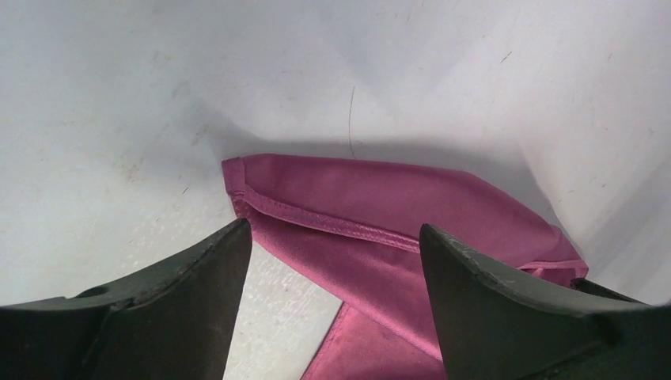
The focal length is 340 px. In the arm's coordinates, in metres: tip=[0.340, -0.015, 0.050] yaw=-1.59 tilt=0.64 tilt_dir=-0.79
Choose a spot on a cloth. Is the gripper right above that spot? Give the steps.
Cloth: at (336, 213)
Spot straight below the gripper: (306, 203)
Offset right in the picture ≈ 0.017 m
Offset up in the picture ≈ -0.010 m
Picture right, in the arm's axes = (cos(yaw), sin(yaw)) = (cos(-1.59), sin(-1.59)) = (-0.019, -1.000)
Picture up, in the arm's axes = (-sin(yaw), cos(yaw)) = (1.000, -0.019)
Move = offset right * picture right + offset up * picture up = 0.017 * (-0.019, -1.000) + (-0.010) * (1.000, -0.019) = (-0.010, -0.017) m
Goal = tip + move = (0.340, -0.015) + (-0.010, -0.017) = (0.330, -0.032) m
Length of the move = sqrt((-0.010)^2 + (-0.017)^2) = 0.01972 m
Lined up (within 0.02 m)? 0.01972 < 0.02, so yes
